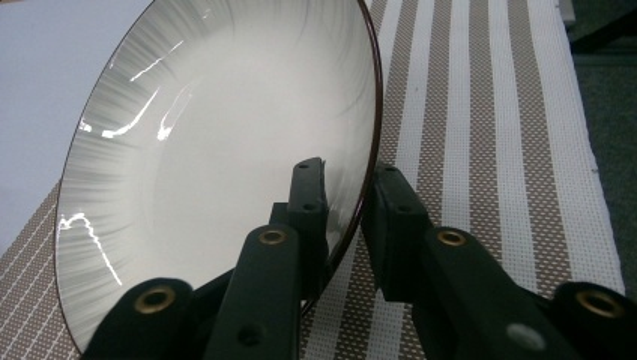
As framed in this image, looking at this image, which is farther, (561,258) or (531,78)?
(531,78)

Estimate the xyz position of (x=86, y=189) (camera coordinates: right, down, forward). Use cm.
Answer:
(-12.2, 0.5, 17.1)

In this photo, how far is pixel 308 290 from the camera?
0.252 feet

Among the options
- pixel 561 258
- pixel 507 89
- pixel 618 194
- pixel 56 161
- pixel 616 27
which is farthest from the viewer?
pixel 616 27

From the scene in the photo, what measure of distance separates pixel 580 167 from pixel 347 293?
113 mm

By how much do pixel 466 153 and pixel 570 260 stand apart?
0.059 m

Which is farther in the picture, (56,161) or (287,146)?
(56,161)

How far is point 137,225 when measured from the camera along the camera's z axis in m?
0.170

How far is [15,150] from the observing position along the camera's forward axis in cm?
24.8

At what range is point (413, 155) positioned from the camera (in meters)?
0.160

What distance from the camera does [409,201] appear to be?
0.254 ft

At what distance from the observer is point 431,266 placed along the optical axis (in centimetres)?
6.3

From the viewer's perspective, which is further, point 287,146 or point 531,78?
point 531,78

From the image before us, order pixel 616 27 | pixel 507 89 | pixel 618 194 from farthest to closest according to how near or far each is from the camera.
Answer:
1. pixel 616 27
2. pixel 618 194
3. pixel 507 89

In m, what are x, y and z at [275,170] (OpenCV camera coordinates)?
(-0.019, -0.004, 0.144)

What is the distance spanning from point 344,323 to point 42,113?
0.300m

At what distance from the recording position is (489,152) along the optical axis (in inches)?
5.97

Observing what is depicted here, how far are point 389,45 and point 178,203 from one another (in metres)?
0.160

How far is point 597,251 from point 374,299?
8.4 centimetres

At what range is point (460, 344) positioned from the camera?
51 mm

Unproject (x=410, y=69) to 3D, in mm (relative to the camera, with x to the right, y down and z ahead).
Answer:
(55, -65, 193)

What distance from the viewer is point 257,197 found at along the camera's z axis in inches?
5.80
